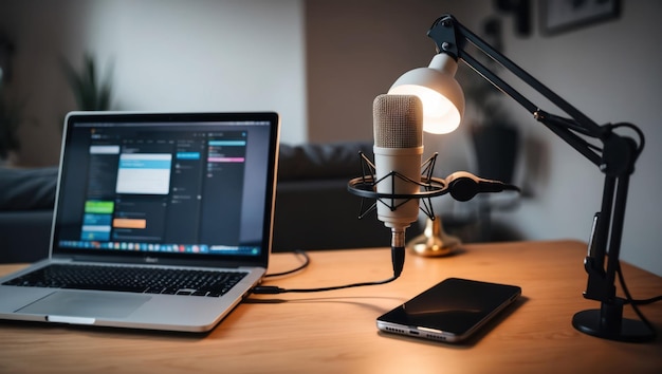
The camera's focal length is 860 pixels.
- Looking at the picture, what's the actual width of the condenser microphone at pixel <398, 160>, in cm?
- ~5.1cm.
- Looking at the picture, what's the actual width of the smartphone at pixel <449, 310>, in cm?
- ~7.0cm.
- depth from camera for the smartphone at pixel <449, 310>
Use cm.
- ~97.9cm.
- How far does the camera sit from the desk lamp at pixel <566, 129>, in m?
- ~0.939m.
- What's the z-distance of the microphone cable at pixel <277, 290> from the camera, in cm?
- ~108.7cm.
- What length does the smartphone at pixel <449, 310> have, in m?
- ~0.166m.
